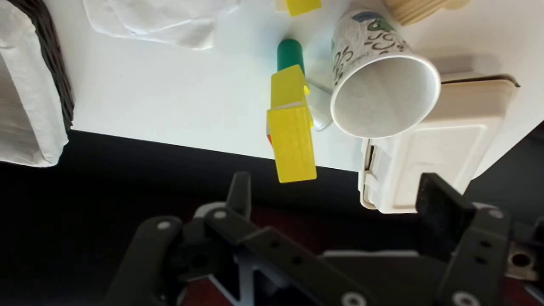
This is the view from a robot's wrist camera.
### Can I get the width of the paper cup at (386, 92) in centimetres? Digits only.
8.3

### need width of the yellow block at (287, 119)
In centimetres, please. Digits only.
2.9

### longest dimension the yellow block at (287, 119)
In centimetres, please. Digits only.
5.8

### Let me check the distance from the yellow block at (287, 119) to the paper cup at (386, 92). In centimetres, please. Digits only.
14.6

